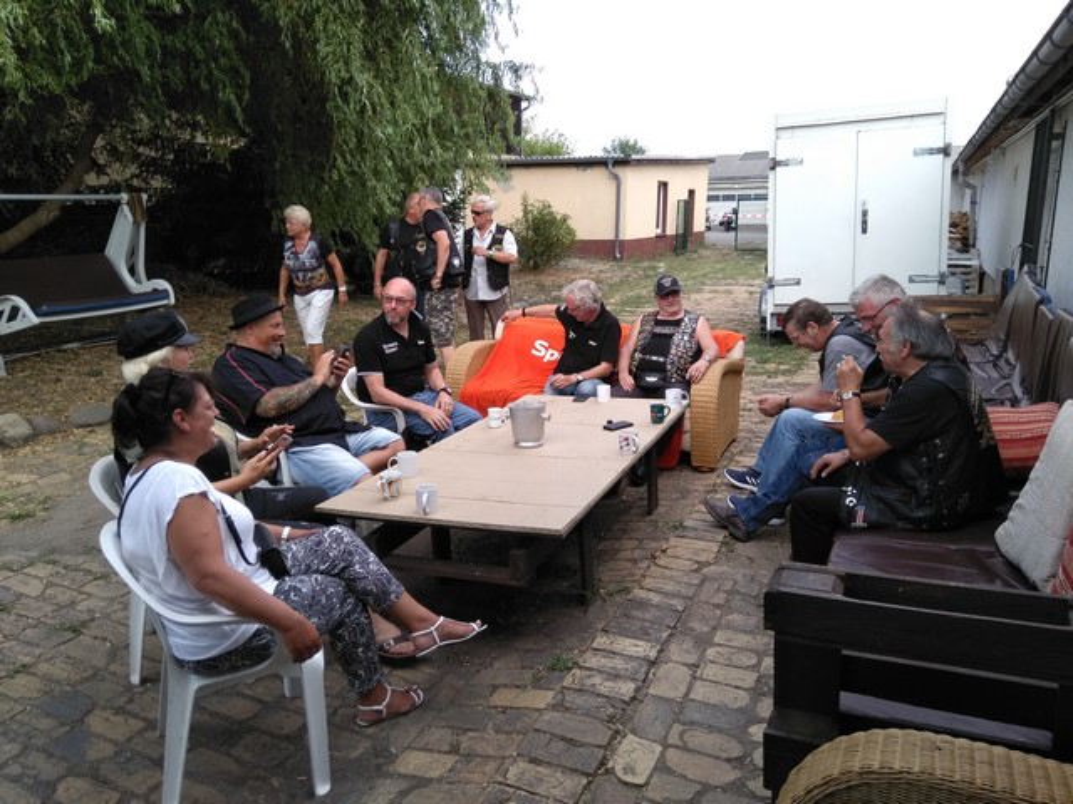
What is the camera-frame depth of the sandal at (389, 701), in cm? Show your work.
Edge pixels: (355, 716), (424, 695)
Physical span parallel to the image plane ≈ 25.6 cm
Span in the image = sqrt((424 - 355)^2 + (716 - 695)^2) = 72 px
Focal length ≈ 650 px
Depth = focal length * physical span / span in the image = 650 * 25.6 / 72 = 231.1 cm
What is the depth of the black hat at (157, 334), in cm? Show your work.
Edge pixels: (119, 355), (197, 337)
Physical span parallel to the image plane ≈ 28.9 cm
Span in the image = sqrt((197 - 119)^2 + (355 - 337)^2) = 80 px
Depth = focal length * physical span / span in the image = 650 * 28.9 / 80 = 234.8 cm
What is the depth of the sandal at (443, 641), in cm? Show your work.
Edge pixels: (415, 652), (488, 627)
Physical span parallel to the image plane ≈ 24.3 cm
Span in the image = sqrt((488 - 415)^2 + (652 - 627)^2) = 77 px
Depth = focal length * physical span / span in the image = 650 * 24.3 / 77 = 205.1 cm
